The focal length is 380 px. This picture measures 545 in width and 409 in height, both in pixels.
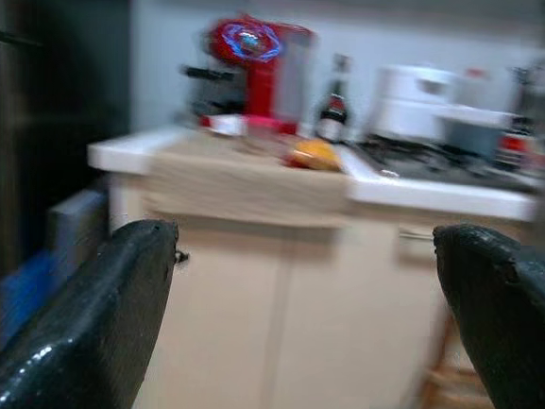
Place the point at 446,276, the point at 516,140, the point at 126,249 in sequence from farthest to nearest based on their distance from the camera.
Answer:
1. the point at 516,140
2. the point at 446,276
3. the point at 126,249

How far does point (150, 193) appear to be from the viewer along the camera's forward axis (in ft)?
1.985

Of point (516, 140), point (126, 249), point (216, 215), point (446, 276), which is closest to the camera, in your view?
point (126, 249)

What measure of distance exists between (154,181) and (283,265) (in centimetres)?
25.5

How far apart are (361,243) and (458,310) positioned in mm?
563

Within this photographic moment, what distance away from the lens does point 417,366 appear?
712mm

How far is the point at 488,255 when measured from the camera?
0.251 ft

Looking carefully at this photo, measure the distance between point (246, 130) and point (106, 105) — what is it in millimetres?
422

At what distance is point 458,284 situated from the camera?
89 mm

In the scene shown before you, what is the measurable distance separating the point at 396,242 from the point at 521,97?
2.218ft

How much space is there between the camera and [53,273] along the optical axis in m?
0.559

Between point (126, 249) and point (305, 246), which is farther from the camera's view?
point (305, 246)

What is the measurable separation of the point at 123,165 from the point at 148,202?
6.9cm

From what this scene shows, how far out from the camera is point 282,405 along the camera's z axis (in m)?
0.747

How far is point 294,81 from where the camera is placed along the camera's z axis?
0.902 meters

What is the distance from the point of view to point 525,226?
0.627 m

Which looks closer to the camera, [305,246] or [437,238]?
[437,238]

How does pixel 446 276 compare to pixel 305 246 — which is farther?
pixel 305 246

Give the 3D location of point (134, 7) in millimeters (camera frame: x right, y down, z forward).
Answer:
(-375, -537, 1023)

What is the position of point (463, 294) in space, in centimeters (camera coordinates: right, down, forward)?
(4.4, 2.1, 8.7)

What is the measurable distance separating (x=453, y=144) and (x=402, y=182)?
396 millimetres

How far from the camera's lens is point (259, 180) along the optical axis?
1.937 feet

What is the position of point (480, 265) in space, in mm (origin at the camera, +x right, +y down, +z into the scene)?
(44, 13, 79)
